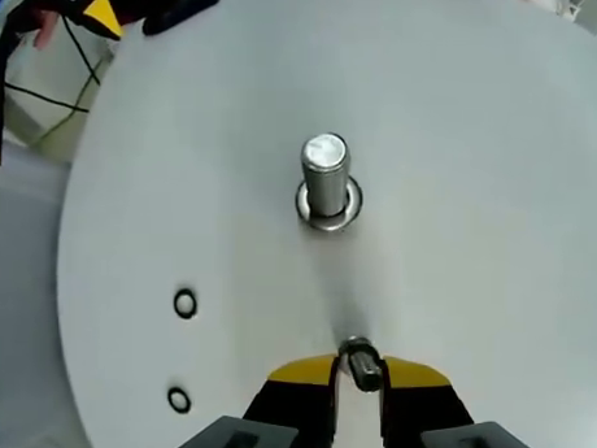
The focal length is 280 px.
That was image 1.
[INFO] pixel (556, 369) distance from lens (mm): 108
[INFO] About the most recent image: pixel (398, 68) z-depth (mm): 195
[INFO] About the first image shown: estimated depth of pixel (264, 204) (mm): 169
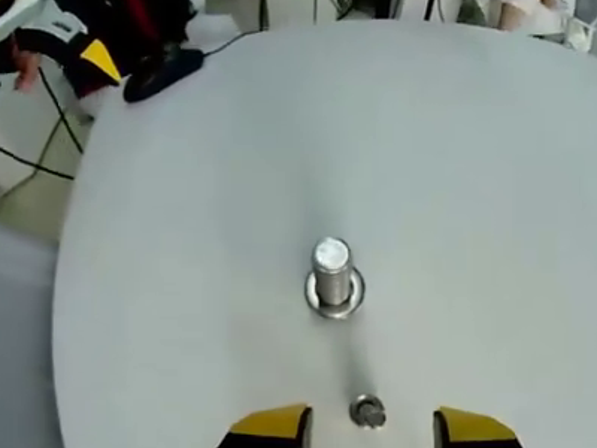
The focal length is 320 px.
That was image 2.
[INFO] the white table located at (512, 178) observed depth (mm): 234
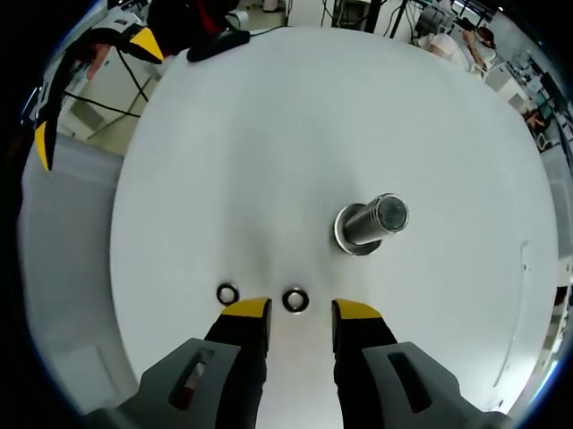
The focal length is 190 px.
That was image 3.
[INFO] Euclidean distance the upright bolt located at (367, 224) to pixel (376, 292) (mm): 73
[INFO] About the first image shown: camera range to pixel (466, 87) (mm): 184
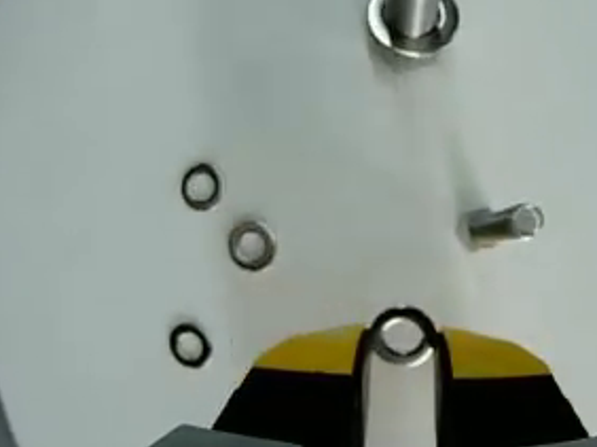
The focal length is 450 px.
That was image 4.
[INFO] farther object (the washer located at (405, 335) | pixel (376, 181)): pixel (376, 181)
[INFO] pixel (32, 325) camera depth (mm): 193
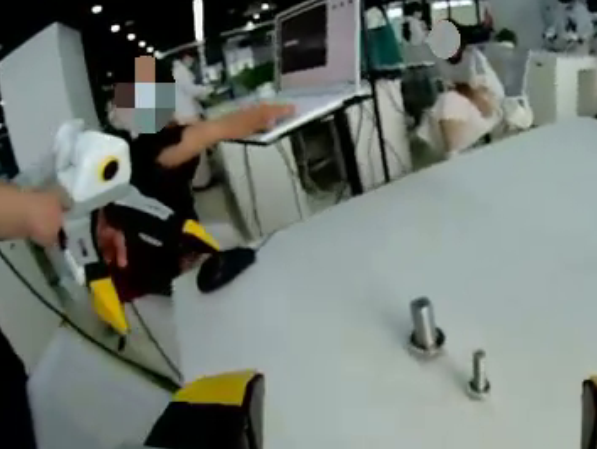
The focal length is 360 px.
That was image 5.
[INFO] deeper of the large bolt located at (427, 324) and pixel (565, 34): pixel (565, 34)
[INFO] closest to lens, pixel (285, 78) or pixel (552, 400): pixel (552, 400)
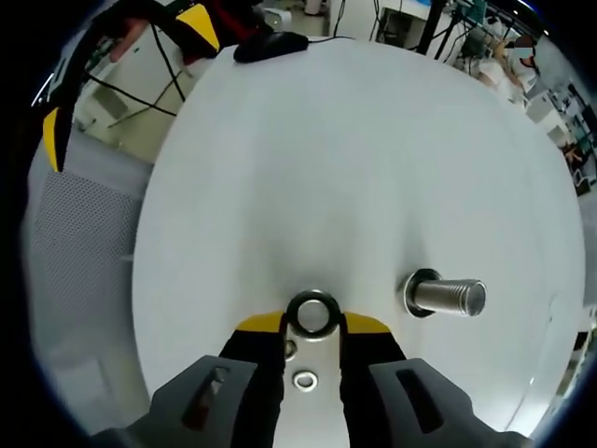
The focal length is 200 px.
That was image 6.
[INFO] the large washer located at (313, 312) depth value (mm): 124
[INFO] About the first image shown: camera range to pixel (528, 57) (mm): 197
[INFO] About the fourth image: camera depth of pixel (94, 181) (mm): 190
